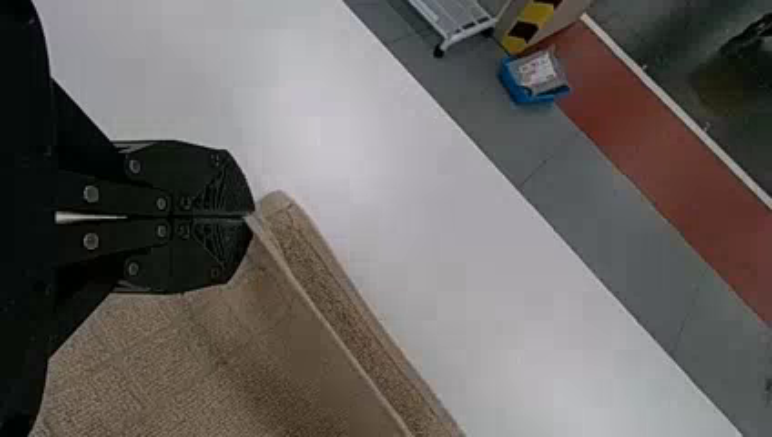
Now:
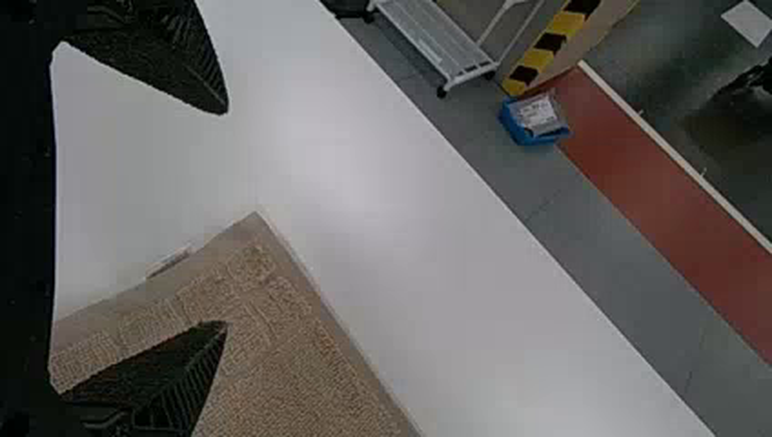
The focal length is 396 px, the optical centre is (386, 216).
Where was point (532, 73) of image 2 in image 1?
[532, 29]
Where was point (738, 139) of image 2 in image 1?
[744, 92]
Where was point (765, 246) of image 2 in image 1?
[764, 201]
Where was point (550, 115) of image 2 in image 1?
[550, 73]
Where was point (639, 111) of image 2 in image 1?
[643, 66]
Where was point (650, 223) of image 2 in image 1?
[649, 180]
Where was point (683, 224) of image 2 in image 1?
[682, 181]
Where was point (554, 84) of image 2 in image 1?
[554, 40]
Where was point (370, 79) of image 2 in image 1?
[356, 40]
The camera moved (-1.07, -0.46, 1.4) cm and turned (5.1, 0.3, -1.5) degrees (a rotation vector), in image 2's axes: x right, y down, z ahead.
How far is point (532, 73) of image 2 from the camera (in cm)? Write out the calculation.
In image 1: (532, 29)
Lens distortion: small
Without the rotation = (532, 29) rotated by (-5.1, -0.3, 1.5) degrees = (529, 74)
Disparity in x = 529 - 532 = -3 px, too small to triangulate
Depth by eye ~ 186.6 cm
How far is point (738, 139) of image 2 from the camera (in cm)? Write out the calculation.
In image 1: (744, 92)
Lens distortion: small
Without the rotation = (744, 92) rotated by (-5.1, -0.3, 1.5) degrees = (735, 139)
Disparity in x = 735 - 738 = -3 px, too small to triangulate
Depth by eye ~ 288.7 cm
